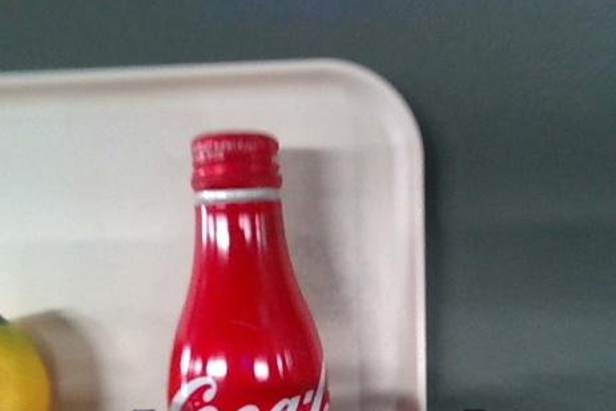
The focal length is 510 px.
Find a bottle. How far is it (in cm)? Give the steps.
Pixel: (250, 391)
Endpoints: (173, 349), (321, 346)
Apparent size = sqrt((321 - 173)^2 + (349 - 346)^2) = 148 px
Physical size ≈ 4.4 cm
Depth = focal length * physical size / apparent size = 510 * 4.4 / 148 = 15.2 cm
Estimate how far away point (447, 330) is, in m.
0.197
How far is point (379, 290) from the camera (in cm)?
19.6
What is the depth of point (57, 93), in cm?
19.7
